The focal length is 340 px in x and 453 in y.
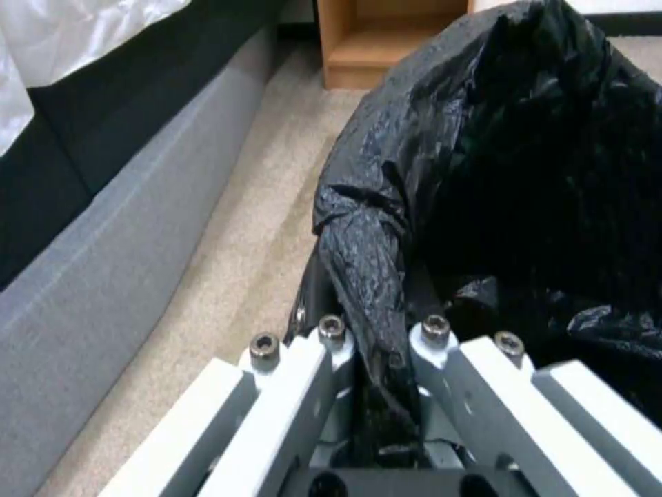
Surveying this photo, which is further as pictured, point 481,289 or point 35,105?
point 35,105

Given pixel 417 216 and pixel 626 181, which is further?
pixel 626 181

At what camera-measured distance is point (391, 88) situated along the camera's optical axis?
0.14 metres

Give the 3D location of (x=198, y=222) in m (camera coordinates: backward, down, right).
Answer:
(-0.670, -0.036, -0.263)

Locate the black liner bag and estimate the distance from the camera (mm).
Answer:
(510, 158), 171 mm

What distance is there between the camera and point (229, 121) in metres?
0.79

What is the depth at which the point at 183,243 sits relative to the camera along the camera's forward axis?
2.036 feet

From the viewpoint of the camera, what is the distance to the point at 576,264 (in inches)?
7.74

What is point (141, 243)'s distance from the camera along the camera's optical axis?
525 mm

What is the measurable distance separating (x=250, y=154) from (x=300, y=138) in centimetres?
12.9

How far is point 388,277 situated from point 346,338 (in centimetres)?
1.9

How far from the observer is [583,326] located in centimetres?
19.9

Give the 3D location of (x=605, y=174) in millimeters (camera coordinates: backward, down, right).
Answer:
(-171, -28, 140)

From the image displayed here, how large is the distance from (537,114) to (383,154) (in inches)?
3.54

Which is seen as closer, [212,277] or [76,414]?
[76,414]

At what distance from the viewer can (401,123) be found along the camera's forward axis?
129 mm

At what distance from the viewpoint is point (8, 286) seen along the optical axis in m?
0.39

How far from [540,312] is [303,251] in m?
0.46
